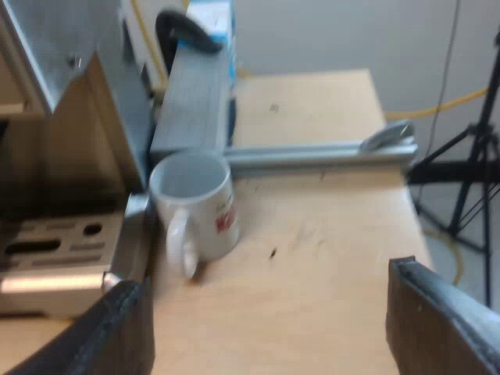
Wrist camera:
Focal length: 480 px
**Roughly where is the white mug relative to the camera, in cm? Use x right, y down, z forward for the axes and give x, y, z.**
(-7.3, -1.5, 51.9)

**With the camera at the origin and axes x right, y down, z forward, what are the coordinates of the handle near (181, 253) in cm?**
(-7.0, 5.3, 44.6)

